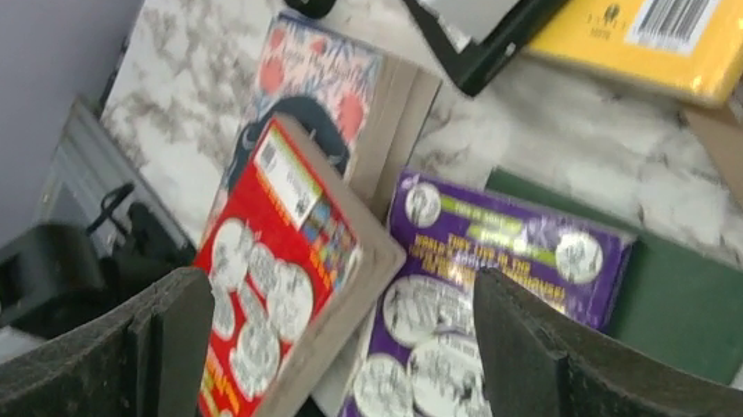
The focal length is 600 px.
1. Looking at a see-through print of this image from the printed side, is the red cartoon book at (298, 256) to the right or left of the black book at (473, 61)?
left
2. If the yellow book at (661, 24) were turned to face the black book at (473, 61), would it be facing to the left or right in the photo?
left
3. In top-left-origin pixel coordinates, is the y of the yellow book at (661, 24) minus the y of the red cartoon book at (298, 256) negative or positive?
negative
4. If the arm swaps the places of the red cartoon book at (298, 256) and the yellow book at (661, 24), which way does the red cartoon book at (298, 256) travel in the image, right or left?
right
